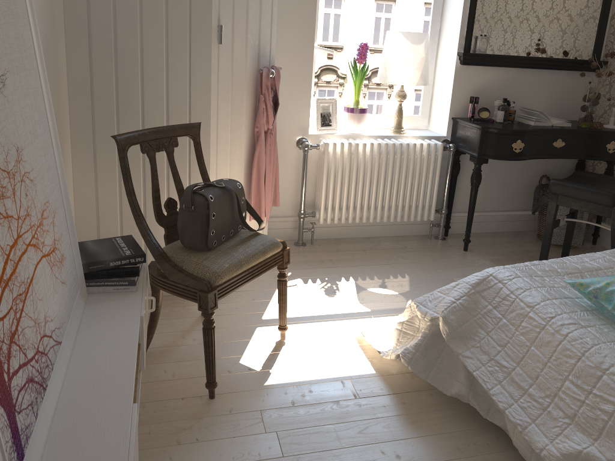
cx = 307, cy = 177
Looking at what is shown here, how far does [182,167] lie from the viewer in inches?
98.1

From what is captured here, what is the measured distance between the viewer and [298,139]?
10.7 ft

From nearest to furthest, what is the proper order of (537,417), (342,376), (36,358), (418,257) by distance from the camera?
(36,358) < (537,417) < (342,376) < (418,257)

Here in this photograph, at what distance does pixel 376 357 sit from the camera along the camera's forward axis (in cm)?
222

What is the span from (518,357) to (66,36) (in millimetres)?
2113

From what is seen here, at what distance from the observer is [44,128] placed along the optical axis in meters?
1.42

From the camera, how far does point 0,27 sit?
1.15 m

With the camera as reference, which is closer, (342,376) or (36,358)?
(36,358)

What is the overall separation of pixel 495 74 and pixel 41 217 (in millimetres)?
3016

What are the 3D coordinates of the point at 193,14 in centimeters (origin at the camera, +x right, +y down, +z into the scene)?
(-50, -71, 233)

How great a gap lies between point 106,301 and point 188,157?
0.97 m

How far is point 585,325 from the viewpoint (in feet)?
5.18

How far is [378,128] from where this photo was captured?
144 inches

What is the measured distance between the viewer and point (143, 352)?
5.35 feet

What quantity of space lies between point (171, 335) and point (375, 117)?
203 centimetres

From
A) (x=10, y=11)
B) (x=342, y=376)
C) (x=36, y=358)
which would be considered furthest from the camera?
(x=342, y=376)

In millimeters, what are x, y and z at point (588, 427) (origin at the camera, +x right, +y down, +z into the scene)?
(739, 658, 1391)

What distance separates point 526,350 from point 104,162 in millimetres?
1869

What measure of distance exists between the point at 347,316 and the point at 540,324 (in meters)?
1.05

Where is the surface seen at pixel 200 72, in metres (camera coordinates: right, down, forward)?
(-0.49, -0.47, 2.40)

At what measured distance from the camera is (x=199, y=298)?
71.4 inches

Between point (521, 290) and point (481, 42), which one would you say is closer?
point (521, 290)

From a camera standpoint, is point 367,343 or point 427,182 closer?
point 367,343
